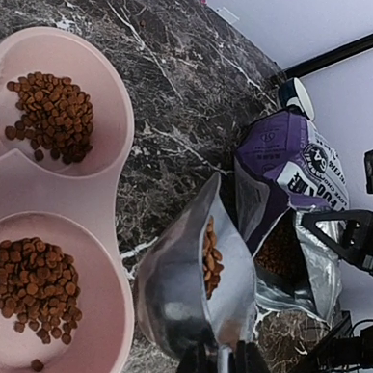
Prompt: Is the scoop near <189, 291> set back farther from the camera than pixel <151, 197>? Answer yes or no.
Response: no

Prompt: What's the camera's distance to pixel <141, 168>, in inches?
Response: Looks like 13.8 inches.

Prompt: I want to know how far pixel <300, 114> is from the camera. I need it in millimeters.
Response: 544 millimeters from the camera.

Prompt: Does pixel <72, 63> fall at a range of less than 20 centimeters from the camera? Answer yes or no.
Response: no

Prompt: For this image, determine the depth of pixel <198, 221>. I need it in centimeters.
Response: It's 12.0 centimeters away.

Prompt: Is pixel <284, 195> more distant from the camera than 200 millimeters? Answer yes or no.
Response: yes

